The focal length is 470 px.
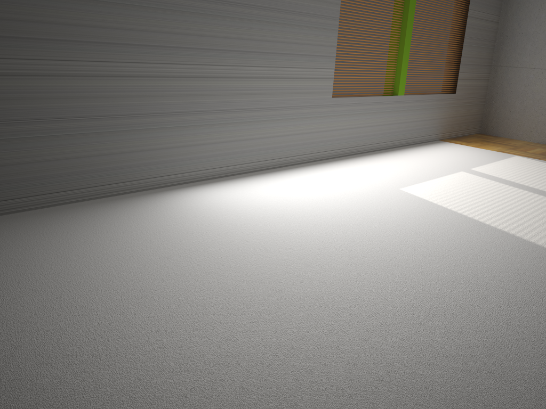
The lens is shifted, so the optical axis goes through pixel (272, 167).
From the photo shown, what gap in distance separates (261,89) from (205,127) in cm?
68

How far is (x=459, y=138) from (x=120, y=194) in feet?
17.6

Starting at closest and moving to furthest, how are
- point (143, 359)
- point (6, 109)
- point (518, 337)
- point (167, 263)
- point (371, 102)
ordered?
point (143, 359), point (518, 337), point (167, 263), point (6, 109), point (371, 102)

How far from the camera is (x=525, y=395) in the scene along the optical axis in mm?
1635

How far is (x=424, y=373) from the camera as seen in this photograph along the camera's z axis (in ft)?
5.65

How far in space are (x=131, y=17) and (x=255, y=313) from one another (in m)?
2.25

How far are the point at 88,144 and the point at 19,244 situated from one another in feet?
2.92

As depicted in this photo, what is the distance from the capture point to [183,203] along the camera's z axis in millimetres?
3384

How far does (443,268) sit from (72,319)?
6.19 feet

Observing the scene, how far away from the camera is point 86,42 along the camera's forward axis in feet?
10.1

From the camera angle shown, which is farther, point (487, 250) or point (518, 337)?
point (487, 250)

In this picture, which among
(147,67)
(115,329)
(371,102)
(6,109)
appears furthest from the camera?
(371,102)

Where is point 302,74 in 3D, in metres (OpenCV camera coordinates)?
(0.28, -0.89, 4.53)

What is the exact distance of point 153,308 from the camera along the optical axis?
203 cm

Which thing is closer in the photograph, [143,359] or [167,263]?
[143,359]

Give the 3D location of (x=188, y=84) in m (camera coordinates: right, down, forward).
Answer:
(-0.66, -0.64, 3.68)

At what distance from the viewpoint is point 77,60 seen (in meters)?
3.06

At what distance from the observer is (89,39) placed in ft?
10.1

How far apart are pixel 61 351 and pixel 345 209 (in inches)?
87.7

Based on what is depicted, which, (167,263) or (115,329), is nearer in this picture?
(115,329)

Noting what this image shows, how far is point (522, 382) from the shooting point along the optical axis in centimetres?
171

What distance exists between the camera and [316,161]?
4970 mm

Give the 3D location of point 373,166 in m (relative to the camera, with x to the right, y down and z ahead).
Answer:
(1.04, 0.00, 4.89)
